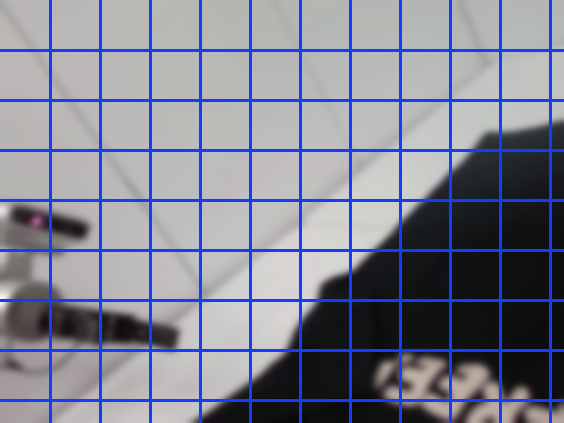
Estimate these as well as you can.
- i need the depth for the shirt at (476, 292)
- 20.0 in
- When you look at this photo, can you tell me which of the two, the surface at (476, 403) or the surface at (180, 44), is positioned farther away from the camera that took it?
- the surface at (180, 44)
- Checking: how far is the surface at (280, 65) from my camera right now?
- 37.2 in
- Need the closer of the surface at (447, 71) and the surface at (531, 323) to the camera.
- the surface at (531, 323)
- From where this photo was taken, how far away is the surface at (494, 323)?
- 17.9 in
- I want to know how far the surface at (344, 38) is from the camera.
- 39.7 in
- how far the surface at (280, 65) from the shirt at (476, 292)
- 22.9 in
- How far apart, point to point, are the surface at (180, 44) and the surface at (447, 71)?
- 22.9 in
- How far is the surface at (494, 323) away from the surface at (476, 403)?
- 3.5 in
